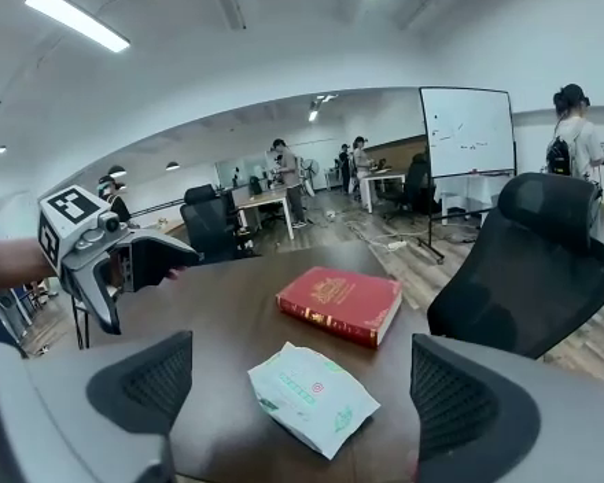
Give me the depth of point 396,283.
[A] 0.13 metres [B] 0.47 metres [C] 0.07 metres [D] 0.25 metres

[B] 0.47 metres

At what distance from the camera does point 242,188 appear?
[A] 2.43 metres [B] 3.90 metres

[B] 3.90 metres

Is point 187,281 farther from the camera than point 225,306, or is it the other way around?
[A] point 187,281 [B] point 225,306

[A] point 187,281

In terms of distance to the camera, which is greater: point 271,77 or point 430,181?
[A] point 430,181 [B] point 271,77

[B] point 271,77

